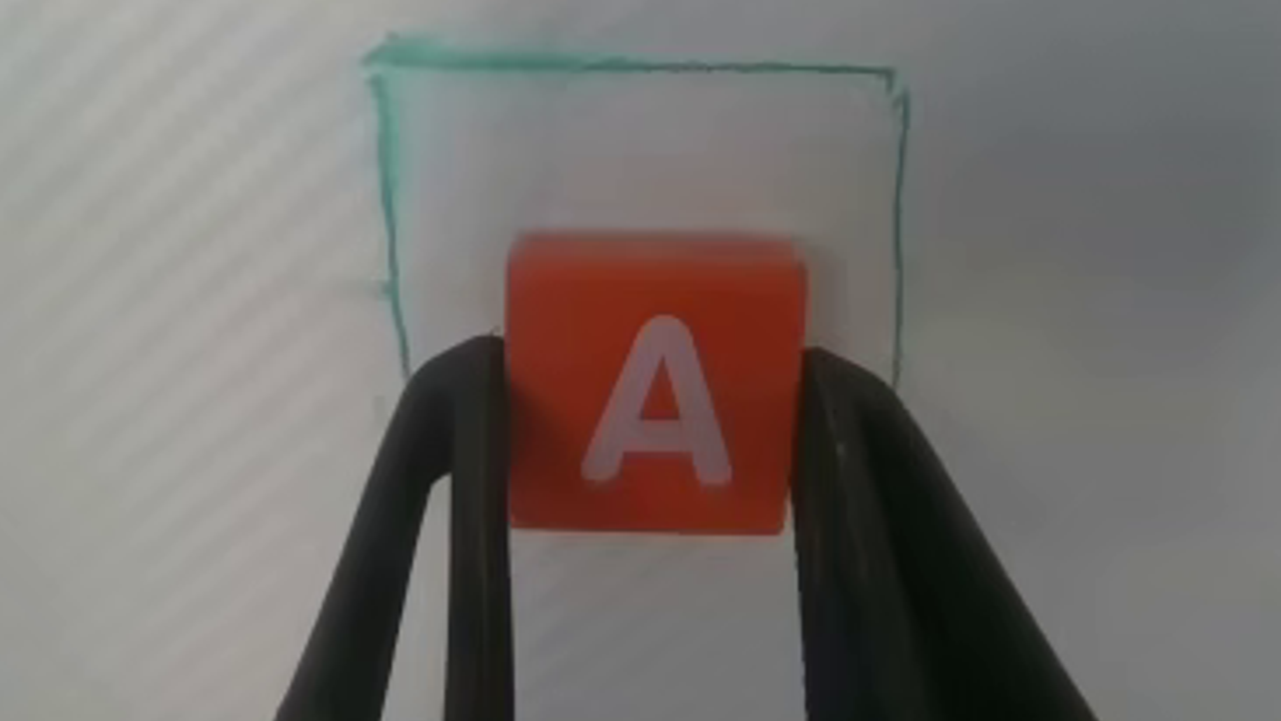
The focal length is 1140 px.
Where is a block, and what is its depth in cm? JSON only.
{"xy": [656, 320], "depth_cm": 11.3}
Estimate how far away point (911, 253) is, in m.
0.127
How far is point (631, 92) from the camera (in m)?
0.121
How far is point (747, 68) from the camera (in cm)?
12.0
